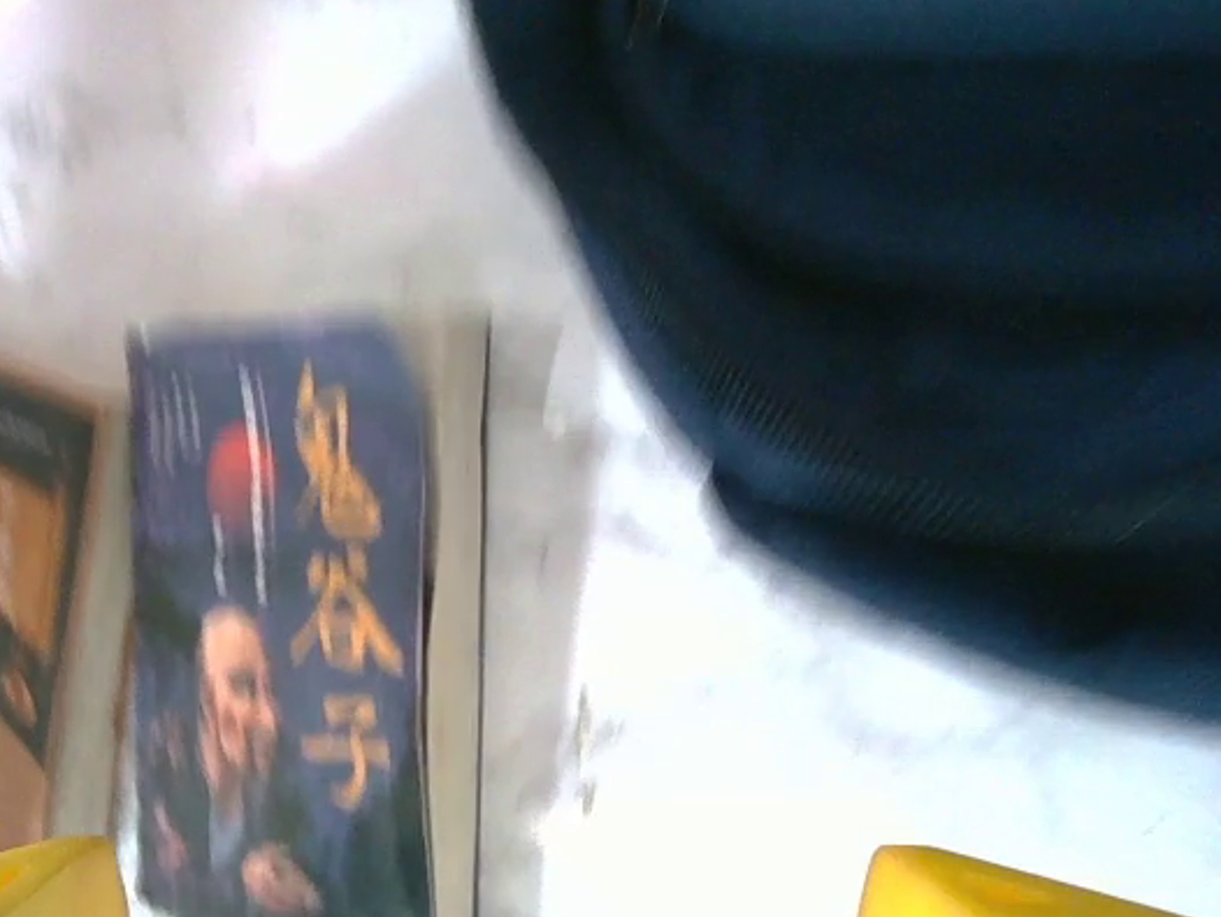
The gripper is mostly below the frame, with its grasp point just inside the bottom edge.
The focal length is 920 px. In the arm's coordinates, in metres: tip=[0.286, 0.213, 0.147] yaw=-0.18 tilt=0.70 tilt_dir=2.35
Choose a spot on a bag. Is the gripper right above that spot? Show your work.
Bag: at (897, 217)
Where the gripper would land: (839, 676)
Gap right in the picture ≈ 0.023 m
Gap up in the picture ≈ 0.080 m
Picture right, in the arm's axes = (cos(yaw), sin(yaw)) = (cos(-0.18), sin(-0.18)) = (0.984, -0.179)
Picture up, in the arm's axes = (-sin(yaw), cos(yaw)) = (0.179, 0.984)
Move = gap right × picture right + gap up × picture up = 0.023 × (0.984, -0.179) + 0.080 × (0.179, 0.984) = (0.037, 0.075) m
Goal = tip + move = (0.286, 0.213) + (0.037, 0.075) = (0.323, 0.288) m
Distance to move = √(0.037² + 0.075²) = 0.084 m
Lined up (within 0.02 m)? 0.084 ≥ 0.02, so no
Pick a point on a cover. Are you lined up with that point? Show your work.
Cover: at (279, 437)
Where the gripper would land: (839, 676)
Gap right in the picture ≈ -0.154 m
Gap up in the picture ≈ 0.057 m
Picture right, in the arm's axes = (cos(yaw), sin(yaw)) = (cos(-0.18), sin(-0.18)) = (0.984, -0.179)
Picture up, in the arm's axes = (-sin(yaw), cos(yaw)) = (0.179, 0.984)
Move = gap right × picture right + gap up × picture up = -0.154 × (0.984, -0.179) + 0.057 × (0.179, 0.984) = (-0.141, 0.084) m
Goal = tip + move = (0.286, 0.213) + (-0.141, 0.084) = (0.145, 0.297) m
Distance to move = √((-0.141)² + 0.084²) = 0.164 m
Lined up (within 0.02 m)? 0.164 ≥ 0.02, so no
